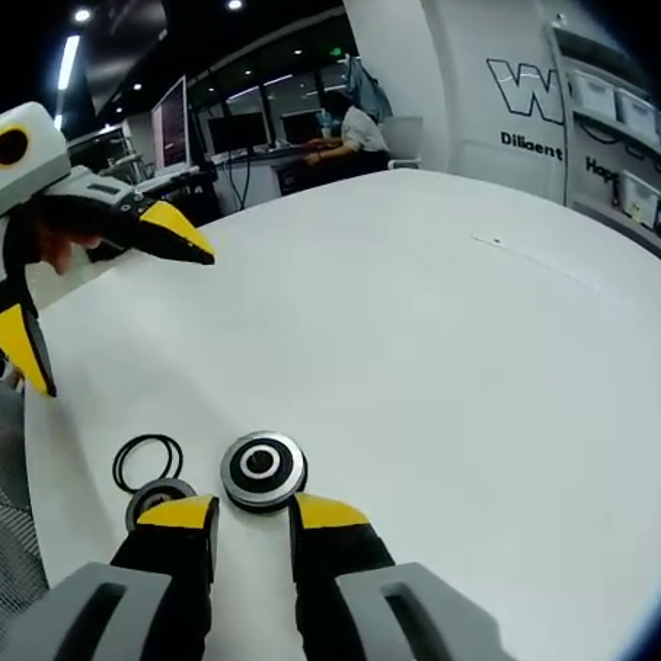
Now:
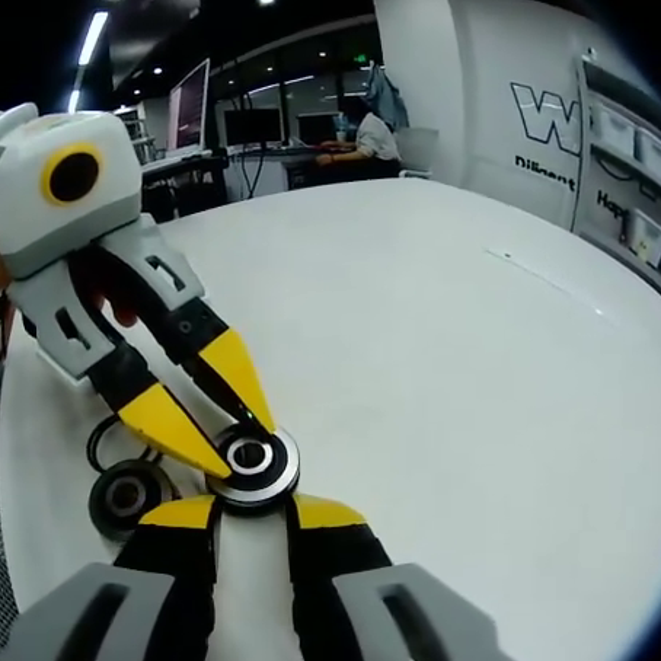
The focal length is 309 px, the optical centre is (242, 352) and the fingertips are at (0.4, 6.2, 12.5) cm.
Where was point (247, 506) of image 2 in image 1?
[254, 506]
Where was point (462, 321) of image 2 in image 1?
[453, 314]
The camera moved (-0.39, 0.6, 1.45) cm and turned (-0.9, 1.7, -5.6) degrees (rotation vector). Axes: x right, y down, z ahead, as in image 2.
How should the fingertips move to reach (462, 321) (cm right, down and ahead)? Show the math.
Match in image 1: (453, 314)
Lens distortion: too large to triangulate
Depth: about 20.7 cm
Right of the camera: about 18.1 cm
Down from the camera: about -2.6 cm
From the fingertips = (right, down, depth) - fingertips = (18.1, -2.6, 20.7) - (0.4, 6.2, 12.5) = (17.7, -8.8, 8.2) cm
Would closing now pinch that exact spot? no
